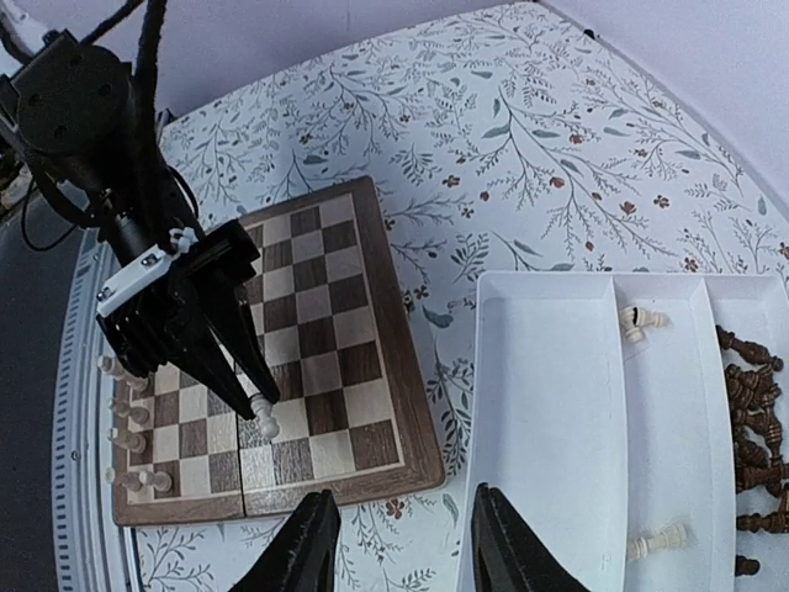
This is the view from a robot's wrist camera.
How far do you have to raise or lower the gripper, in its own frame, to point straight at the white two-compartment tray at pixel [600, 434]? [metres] down by 0.113
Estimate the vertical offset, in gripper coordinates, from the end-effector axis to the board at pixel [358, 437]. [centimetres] down by 11.7
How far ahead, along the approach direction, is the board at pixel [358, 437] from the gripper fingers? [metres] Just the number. 0.144
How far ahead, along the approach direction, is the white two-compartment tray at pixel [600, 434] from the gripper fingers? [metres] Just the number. 0.130
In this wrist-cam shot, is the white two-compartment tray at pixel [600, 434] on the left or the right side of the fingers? right
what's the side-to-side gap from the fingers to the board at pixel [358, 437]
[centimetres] left by 2.7
